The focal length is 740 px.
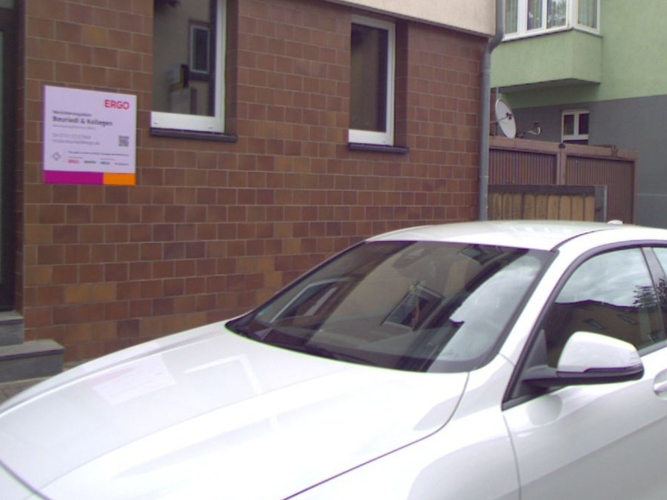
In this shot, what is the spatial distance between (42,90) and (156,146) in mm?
964

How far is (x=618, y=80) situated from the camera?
1830 centimetres

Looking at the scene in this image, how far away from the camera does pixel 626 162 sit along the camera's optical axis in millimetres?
16086

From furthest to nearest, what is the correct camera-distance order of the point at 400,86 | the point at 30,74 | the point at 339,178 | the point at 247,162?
the point at 400,86 > the point at 339,178 > the point at 247,162 > the point at 30,74

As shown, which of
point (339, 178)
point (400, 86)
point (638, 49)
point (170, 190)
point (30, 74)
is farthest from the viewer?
point (638, 49)

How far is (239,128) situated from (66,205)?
1.62 meters

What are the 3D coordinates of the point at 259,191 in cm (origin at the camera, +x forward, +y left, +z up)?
(680, 67, 52)

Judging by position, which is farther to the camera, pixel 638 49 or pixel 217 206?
pixel 638 49

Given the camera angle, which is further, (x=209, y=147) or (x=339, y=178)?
(x=339, y=178)

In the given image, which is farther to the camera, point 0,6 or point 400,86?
point 400,86

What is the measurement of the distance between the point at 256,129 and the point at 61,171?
5.68 feet

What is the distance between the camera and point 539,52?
18.7 metres

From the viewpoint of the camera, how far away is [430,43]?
26.0 feet

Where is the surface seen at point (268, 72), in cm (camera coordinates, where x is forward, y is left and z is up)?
(678, 59, 156)

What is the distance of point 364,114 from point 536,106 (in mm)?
12197

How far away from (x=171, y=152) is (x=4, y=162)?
1245 mm

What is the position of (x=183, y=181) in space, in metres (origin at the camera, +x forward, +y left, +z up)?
(6.31, 1.24, 0.56)

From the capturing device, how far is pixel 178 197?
20.7ft

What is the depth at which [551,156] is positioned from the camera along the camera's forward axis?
1434 centimetres

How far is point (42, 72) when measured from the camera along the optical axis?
5.61 meters

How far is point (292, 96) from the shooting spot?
6.91m

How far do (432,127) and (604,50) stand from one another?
12.6 metres

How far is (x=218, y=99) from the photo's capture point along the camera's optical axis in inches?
267
